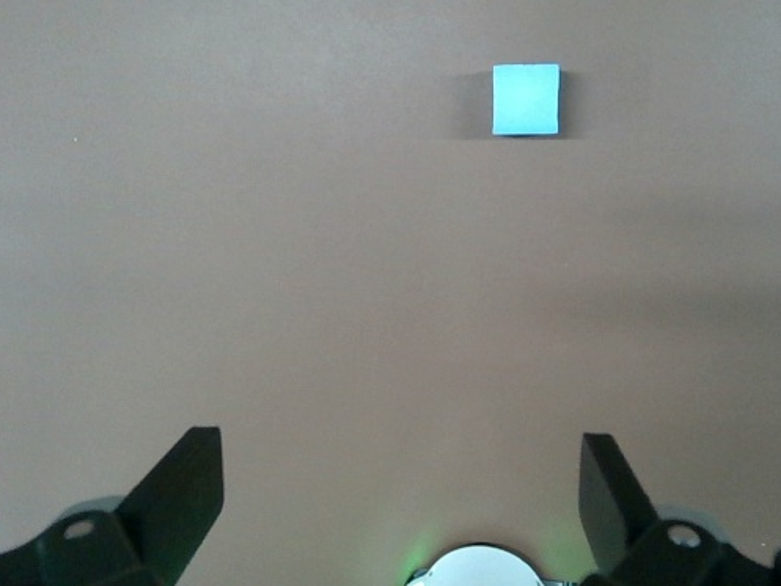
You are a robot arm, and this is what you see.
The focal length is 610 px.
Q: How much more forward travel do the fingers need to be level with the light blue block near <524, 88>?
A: 39.6 centimetres
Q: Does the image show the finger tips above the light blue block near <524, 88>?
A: no
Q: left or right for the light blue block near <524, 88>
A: right
